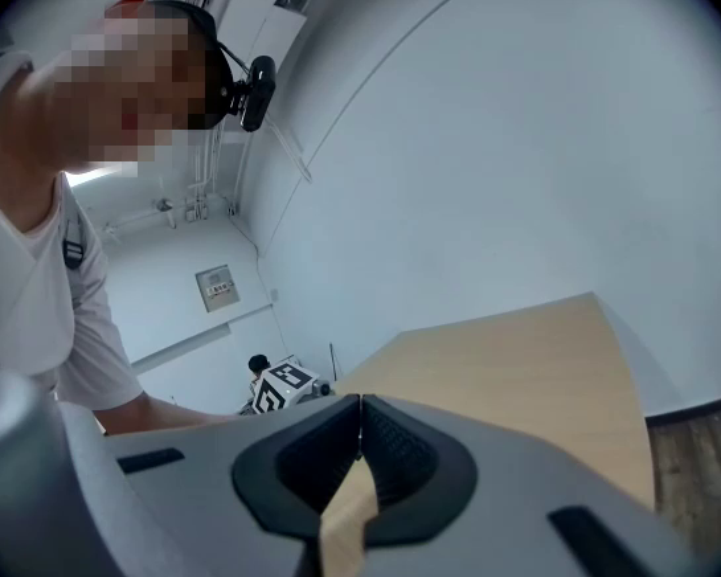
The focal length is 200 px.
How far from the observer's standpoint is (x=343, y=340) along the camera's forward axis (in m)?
1.715

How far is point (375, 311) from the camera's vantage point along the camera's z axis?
1.318m

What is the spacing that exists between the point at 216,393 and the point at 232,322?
94.1 cm

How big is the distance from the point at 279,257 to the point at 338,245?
1.029 meters

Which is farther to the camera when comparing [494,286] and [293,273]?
[293,273]

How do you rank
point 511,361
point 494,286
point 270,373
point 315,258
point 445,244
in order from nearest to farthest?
point 270,373, point 511,361, point 494,286, point 445,244, point 315,258

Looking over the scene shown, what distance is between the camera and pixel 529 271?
630 mm

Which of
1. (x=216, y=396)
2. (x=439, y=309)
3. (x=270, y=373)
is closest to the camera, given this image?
(x=270, y=373)

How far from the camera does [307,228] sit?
61.04 inches

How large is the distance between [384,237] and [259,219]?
1786 millimetres

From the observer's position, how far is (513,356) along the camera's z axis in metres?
0.471

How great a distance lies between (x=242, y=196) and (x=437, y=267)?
101.93 inches

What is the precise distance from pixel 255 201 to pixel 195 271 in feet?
3.832

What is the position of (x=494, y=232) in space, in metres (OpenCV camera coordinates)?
(0.520, -0.225, 0.689)

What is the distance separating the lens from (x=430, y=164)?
77.5 cm

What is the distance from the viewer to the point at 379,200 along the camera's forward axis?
1.023m

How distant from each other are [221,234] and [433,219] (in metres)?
2.705

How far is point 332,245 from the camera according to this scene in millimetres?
1400

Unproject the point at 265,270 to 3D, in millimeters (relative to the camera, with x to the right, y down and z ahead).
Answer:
(-1272, -250, 2523)

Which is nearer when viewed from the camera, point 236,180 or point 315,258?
point 315,258

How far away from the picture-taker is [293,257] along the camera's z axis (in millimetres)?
1868

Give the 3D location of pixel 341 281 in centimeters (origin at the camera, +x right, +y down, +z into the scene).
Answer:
(-13.6, -5.4, 146.0)

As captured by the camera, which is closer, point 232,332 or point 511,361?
point 511,361
